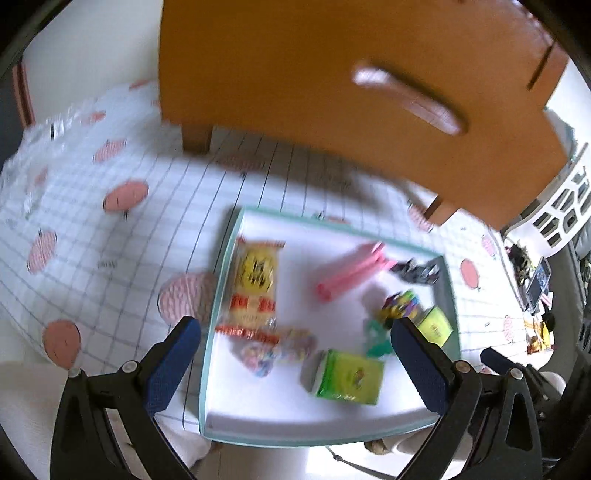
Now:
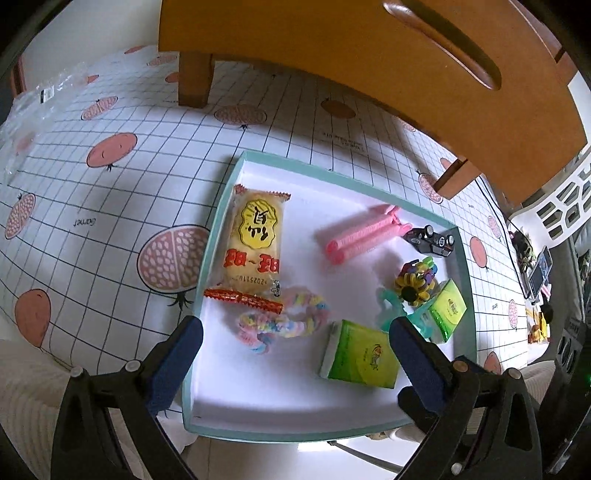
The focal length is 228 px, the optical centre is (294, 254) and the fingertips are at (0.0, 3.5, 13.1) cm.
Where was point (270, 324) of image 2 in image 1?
[268, 353]
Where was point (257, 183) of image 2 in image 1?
[256, 234]
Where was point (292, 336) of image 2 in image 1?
[287, 363]
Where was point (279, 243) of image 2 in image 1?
[275, 287]
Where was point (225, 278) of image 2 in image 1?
[231, 318]
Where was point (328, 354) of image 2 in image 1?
[318, 377]
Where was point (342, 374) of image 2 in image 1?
[329, 393]
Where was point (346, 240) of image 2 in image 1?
[334, 279]
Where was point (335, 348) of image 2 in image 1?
[323, 372]
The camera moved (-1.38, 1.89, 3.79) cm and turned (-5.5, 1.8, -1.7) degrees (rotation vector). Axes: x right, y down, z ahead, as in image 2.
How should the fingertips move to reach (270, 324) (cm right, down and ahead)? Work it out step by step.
In image 1: (268, 353)
Lens distortion: too large to triangulate
Depth ≈ 14.4 cm
Right of the camera ≈ -1.6 cm
Down from the camera ≈ 4.6 cm
Offset = (right, down, depth) - fingertips = (-1.6, 4.6, 14.4) - (0.0, 3.5, 13.1) = (-1.6, 1.1, 1.3) cm
Would the fingertips close on that exact spot? maybe
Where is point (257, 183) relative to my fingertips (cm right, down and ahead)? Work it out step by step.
In image 1: (256, 234)
Lens distortion: too large to triangulate
Depth ≈ 22.0 cm
Right of the camera ≈ -3.8 cm
Down from the camera ≈ -7.1 cm
Offset = (right, down, depth) - fingertips = (-3.8, -7.1, 22.0) - (0.0, 3.5, 13.1) = (-3.8, -10.6, 8.9) cm
Would the fingertips close on that exact spot? no
